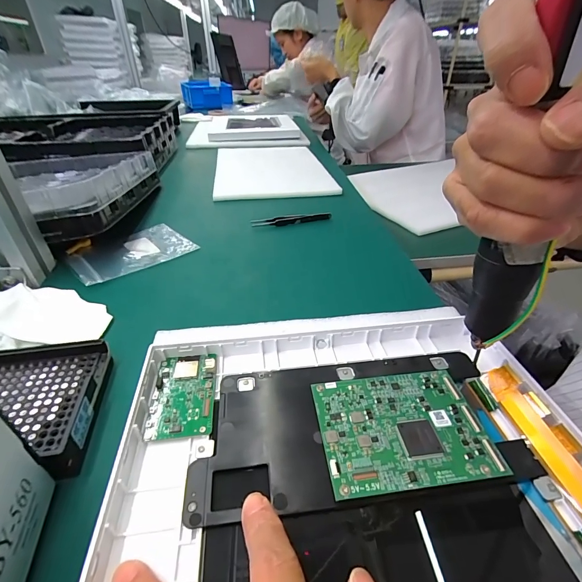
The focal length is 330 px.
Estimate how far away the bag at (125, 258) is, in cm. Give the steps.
Endpoints: (75, 274), (185, 237)
Physical size ≈ 14.0 cm
Apparent size = √((185 - 75)² + (274 - 237)²) = 116 px
Distance = focal length × physical size / apparent size = 330 × 14.0 / 116 = 39.8 cm
